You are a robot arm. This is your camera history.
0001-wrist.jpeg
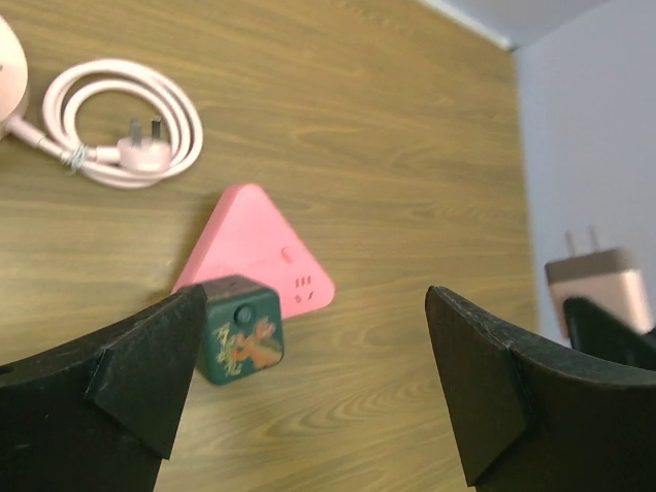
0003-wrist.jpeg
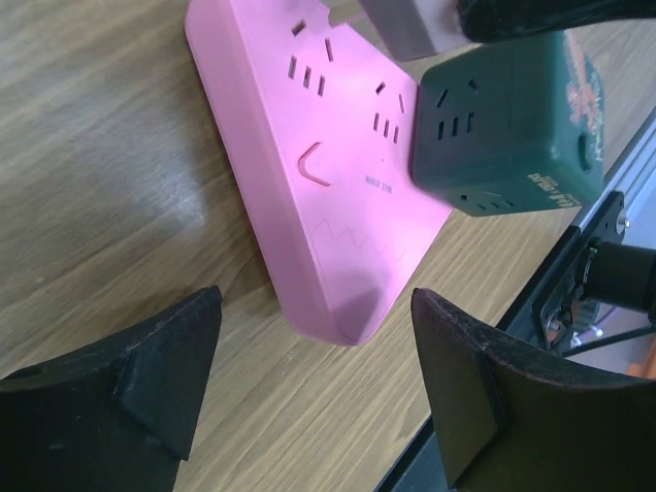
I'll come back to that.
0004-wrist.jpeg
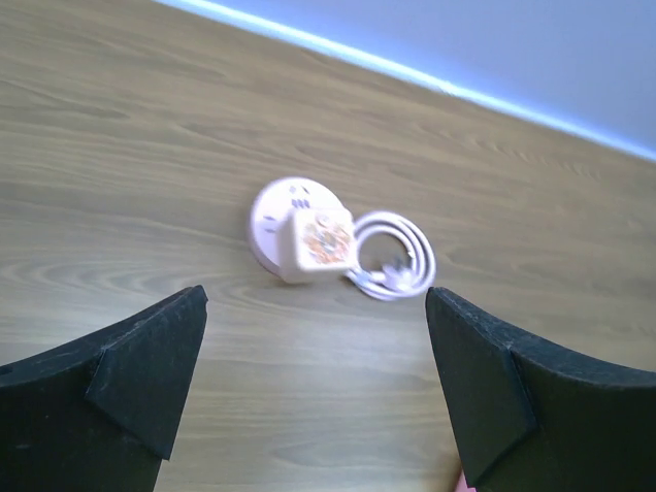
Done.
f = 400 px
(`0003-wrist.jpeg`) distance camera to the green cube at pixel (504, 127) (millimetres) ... 140
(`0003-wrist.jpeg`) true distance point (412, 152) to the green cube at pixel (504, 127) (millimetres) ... 40
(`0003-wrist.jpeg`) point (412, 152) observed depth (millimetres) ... 171
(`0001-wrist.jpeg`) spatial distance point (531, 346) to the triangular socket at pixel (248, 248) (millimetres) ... 259
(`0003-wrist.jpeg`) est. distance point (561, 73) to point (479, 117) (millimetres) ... 28
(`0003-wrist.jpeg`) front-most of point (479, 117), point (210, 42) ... point (210, 42)
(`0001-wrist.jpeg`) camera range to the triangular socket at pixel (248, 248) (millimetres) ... 323
